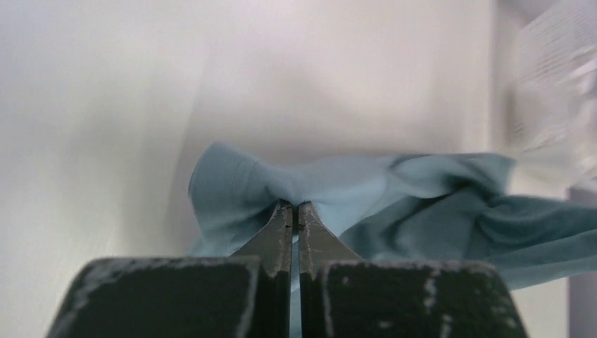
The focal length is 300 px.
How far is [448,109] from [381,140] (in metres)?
0.176

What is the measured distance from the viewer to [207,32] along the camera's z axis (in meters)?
0.312

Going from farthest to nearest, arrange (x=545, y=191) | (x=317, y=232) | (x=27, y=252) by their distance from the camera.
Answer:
(x=545, y=191) > (x=27, y=252) > (x=317, y=232)

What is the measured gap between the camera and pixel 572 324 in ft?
2.085

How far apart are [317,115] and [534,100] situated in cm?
43.8

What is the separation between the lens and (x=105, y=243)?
0.245m

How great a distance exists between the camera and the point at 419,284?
0.032 meters

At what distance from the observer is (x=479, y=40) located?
59.5cm

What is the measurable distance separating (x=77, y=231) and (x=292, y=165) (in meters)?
0.205

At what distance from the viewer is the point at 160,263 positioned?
0.112 ft

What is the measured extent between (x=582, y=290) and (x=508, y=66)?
0.498 m

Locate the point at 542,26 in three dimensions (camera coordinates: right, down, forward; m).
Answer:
(0.441, -0.261, 0.548)

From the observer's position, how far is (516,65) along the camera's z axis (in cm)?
57.9

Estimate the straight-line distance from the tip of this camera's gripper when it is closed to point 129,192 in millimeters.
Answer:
182

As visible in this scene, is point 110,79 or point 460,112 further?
point 460,112

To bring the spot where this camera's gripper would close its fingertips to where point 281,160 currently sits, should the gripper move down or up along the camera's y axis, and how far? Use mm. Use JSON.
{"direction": "up", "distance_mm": 28}

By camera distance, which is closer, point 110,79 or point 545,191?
point 110,79

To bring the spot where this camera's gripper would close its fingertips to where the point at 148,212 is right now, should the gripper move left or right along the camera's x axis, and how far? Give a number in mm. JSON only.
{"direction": "left", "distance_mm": 131}

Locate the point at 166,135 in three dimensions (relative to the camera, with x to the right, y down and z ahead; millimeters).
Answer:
(-124, -31, 280)

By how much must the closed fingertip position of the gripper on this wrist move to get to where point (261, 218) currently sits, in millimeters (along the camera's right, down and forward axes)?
(-18, 6, 4)

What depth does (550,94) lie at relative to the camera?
20.35 inches

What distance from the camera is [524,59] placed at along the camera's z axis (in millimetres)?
565

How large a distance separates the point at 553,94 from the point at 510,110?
0.072 m

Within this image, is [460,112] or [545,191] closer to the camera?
[460,112]

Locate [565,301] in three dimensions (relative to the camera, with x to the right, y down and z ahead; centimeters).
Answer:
(57.1, 28.4, 64.8)

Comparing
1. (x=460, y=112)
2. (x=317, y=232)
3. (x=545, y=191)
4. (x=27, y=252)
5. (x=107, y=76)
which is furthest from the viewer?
(x=545, y=191)

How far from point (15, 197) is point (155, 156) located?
0.327 feet
